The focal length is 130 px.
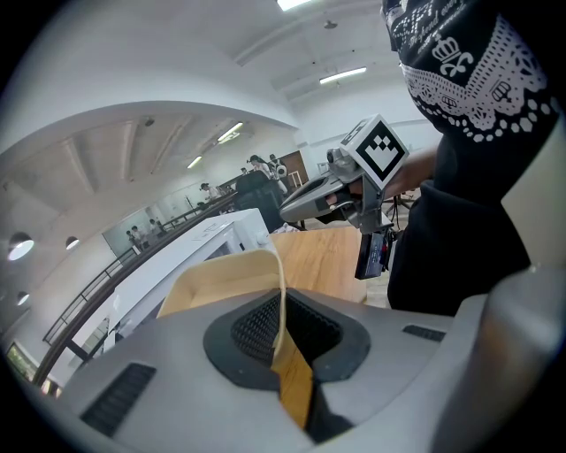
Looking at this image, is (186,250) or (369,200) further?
(186,250)

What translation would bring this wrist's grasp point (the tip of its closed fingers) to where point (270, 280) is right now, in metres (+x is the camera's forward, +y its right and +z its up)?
(0.044, -0.023, -0.014)

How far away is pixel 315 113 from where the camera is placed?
341.0 centimetres

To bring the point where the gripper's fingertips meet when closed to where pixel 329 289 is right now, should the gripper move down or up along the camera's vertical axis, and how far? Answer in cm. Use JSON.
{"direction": "down", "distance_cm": 13.9}

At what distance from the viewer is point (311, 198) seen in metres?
0.172

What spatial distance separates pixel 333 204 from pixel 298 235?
500 millimetres

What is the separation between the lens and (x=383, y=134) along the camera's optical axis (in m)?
0.115

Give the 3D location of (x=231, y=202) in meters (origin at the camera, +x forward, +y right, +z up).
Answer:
(1.280, -0.519, 0.222)

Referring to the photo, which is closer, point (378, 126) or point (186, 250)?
point (378, 126)

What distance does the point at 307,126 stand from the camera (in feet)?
12.319

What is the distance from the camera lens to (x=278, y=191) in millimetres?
1400

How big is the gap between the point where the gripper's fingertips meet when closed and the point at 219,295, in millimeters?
112

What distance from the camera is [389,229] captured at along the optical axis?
0.197 meters

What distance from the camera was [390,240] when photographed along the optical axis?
7.76 inches

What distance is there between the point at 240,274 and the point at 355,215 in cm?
18.5

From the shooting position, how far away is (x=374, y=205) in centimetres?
15.9

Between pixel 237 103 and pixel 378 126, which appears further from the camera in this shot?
pixel 237 103

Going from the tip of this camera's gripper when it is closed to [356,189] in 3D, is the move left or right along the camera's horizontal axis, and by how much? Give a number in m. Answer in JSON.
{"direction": "right", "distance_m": 0.089}

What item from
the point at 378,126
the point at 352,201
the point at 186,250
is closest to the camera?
the point at 378,126

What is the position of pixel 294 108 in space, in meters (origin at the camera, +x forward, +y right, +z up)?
(3.507, 0.391, 3.759)

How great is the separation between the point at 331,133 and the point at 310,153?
979 mm

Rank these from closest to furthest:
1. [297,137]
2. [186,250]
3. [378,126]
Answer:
[378,126], [186,250], [297,137]

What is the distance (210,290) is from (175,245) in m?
0.281

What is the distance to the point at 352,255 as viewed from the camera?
17.16 inches

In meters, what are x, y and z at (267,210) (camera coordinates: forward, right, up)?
(1.388, -0.161, 0.148)

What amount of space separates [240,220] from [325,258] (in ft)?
1.088

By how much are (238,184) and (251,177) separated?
150 mm
